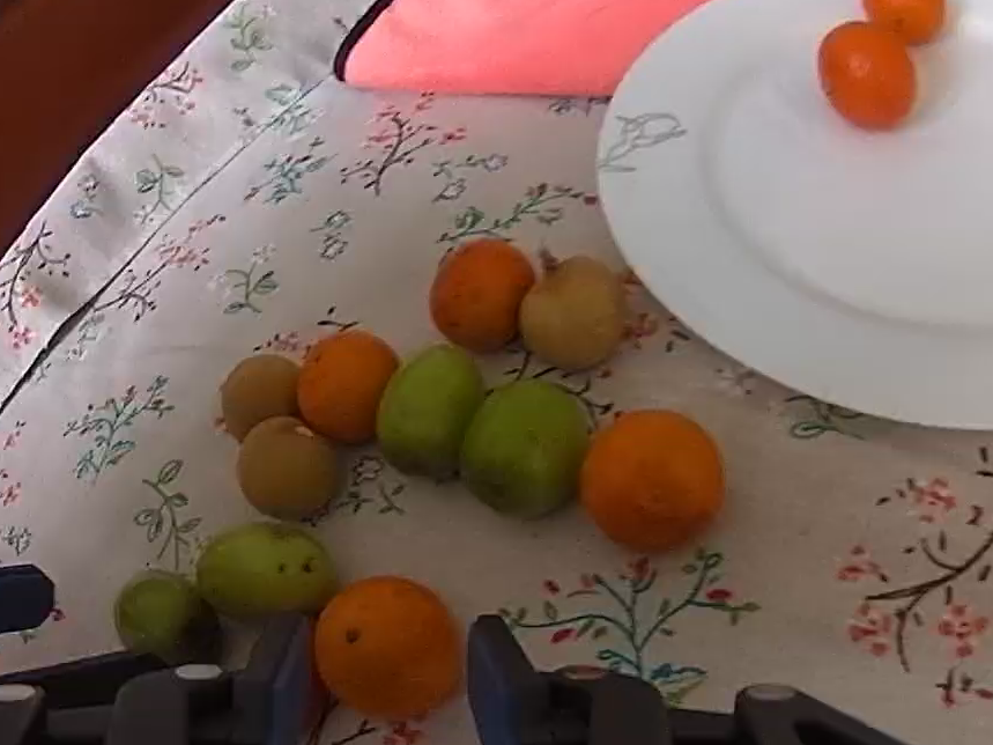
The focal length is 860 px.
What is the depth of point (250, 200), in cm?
36.0
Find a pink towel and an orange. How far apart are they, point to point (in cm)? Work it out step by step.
Pink towel: at (549, 6), depth ≈ 30.3 cm
Orange: at (388, 648), depth ≈ 18.1 cm
Gap in the image plane ≈ 22.2 cm
Depth gap = 30.3 − 18.1 = 12.2 cm
Total distance = √(gap in the image plane² + depth gap²) = √(22.2² + 12.2²) = 25.3 cm
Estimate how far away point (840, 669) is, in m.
0.155
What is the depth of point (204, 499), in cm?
26.9
